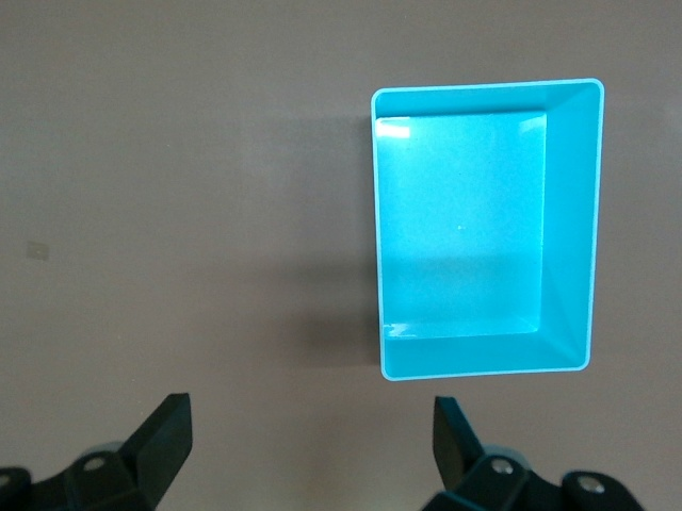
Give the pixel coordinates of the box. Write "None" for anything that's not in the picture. (x=570, y=224)
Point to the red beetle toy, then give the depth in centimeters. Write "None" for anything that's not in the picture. None
